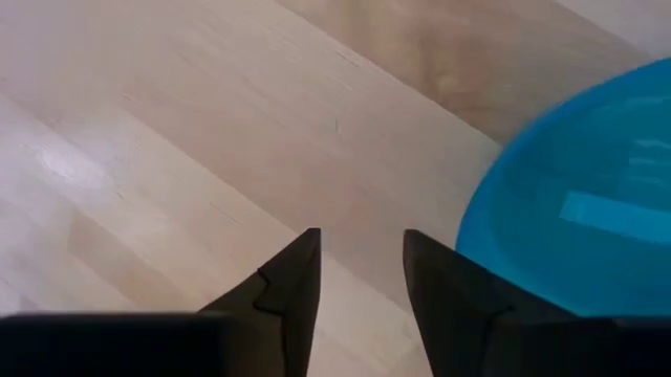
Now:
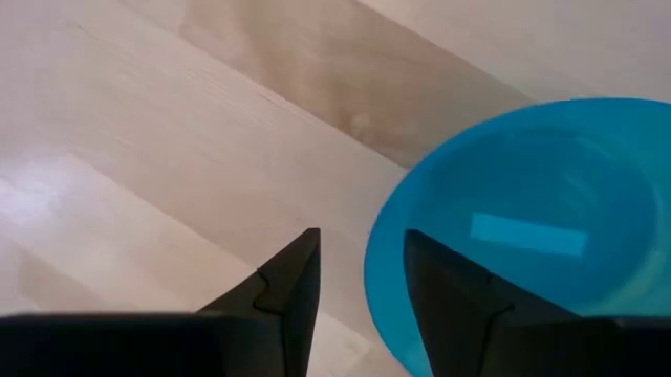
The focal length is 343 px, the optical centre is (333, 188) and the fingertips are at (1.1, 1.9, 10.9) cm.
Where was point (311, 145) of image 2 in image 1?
[387, 110]
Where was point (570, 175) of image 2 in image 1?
out of view
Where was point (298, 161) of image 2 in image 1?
[371, 128]
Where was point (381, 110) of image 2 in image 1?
[472, 72]
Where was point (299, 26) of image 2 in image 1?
out of view
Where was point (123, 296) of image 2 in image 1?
[169, 264]
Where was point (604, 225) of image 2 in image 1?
out of view
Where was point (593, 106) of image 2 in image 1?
out of view
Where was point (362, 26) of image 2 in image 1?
out of view
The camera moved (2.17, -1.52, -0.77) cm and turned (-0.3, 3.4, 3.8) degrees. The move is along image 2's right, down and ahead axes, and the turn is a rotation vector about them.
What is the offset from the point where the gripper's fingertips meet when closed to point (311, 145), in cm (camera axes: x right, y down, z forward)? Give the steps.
In image 1: (387, 110)
Lens distortion: small
Without the rotation = (387, 110) rotated by (0.3, -3.4, -3.8) degrees = (361, 106)
Disparity in x = 361 - 311 = 50 px
Pixels from centre = 361 - 333 = 28 px
Depth = (focal length × move right - pixels from centre × move ahead) / disparity = (343 × 2.17 - 28 × (-0.77)) / 50 = (744.31 - (-21.56)) / 50 = 765.87 / 50 = 15.3 cm
Right of the camera = (x - centre x) × depth / focal length = (311 - 333) × 15.3 / 343 = -1.0 cm
Down from the camera = (y - centre y) × depth / focal length = (145 - 188) × 15.3 / 343 = -1.9 cm
Offset = (right, down, depth) - fingertips = (-1.0, -1.9, 15.3) - (1.1, 1.9, 10.9) = (-2.1, -3.8, 4.4) cm
Would the fingertips close on that exact spot? no
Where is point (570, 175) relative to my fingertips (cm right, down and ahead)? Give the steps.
In image 1: out of view, so can't triangulate
Depth by eye ≈ 12.5 cm
Right of the camera ≈ 8.8 cm
Down from the camera ≈ -0.5 cm
Offset = (right, down, depth) - fingertips = (8.8, -0.5, 12.5) - (1.1, 1.9, 10.9) = (7.7, -2.4, 1.6) cm
Would the fingertips close on that exact spot? no
